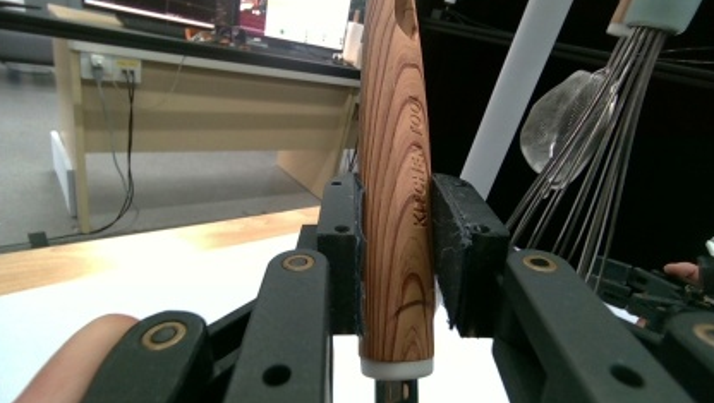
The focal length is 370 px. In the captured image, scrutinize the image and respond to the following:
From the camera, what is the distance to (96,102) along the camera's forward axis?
1.24 meters

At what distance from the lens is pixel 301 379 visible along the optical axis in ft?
0.16

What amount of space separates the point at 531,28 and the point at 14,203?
1945 millimetres

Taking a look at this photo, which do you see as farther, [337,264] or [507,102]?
[507,102]

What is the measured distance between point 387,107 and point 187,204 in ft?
6.11

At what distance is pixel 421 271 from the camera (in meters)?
0.10

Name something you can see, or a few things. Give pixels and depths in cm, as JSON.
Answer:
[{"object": "light wooden desk", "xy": [201, 105], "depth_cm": 147.0}, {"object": "wall socket strip", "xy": [110, 67], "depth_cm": 120.3}]

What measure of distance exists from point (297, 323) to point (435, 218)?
0.05 meters

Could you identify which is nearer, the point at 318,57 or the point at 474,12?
the point at 474,12

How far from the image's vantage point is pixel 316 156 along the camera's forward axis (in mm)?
2185

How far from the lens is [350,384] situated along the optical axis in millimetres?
299

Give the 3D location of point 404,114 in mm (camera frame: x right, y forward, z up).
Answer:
(13, 107, 25)

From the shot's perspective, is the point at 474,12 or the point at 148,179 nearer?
the point at 474,12

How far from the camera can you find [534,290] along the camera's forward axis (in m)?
0.07

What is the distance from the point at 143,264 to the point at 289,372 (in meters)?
0.39

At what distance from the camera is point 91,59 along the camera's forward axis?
1161 millimetres

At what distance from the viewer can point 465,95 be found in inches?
54.05

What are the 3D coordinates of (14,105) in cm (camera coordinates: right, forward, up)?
(-215.6, 233.8, 60.6)
